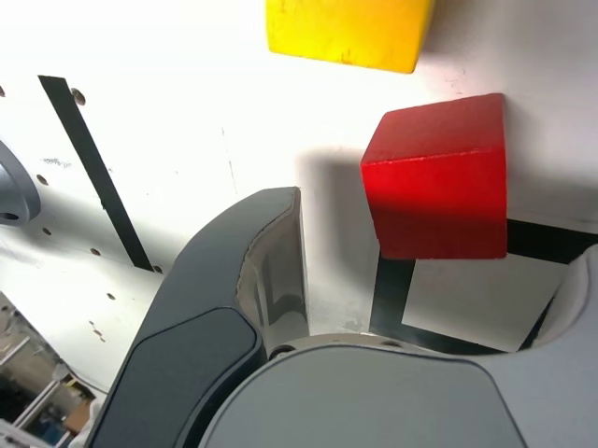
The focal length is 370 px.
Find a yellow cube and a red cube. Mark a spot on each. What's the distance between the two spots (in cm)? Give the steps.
Yellow cube: at (347, 32), depth ≈ 8.9 cm
Red cube: at (437, 180), depth ≈ 10.6 cm
Gap across the image ≈ 4.5 cm
Depth gap = 10.6 - 8.9 = 1.7 cm
Distance = √(gap across the image² + depth gap²) = √(4.5² + 1.7²) = 4.8 cm
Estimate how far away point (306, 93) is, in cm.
14.7
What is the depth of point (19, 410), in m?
4.012
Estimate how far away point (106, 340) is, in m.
0.438
